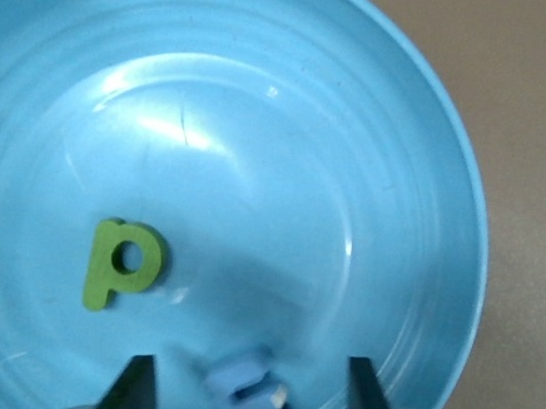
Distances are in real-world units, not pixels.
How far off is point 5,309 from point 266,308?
9.2 cm

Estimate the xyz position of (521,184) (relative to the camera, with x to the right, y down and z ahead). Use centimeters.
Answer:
(9.3, -0.7, 18.0)

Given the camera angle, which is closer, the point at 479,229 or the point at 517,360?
the point at 479,229

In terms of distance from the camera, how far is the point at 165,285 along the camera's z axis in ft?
0.571

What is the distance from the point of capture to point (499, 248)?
0.181m

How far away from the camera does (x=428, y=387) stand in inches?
6.38

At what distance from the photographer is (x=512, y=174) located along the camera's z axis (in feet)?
0.588

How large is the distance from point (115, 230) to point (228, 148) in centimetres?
4.8

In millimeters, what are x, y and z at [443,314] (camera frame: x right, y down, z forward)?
(58, 38, 163)

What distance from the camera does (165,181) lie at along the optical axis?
17.1 centimetres

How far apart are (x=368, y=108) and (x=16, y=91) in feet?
0.384

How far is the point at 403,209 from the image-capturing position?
0.550ft

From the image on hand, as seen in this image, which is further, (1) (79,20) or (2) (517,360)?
(2) (517,360)

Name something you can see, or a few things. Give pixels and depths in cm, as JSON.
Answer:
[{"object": "pale blue letter", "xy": [251, 402], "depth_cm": 17.0}]

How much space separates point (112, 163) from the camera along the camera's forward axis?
17.0cm

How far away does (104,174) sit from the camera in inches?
6.70

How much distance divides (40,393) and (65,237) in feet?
0.187
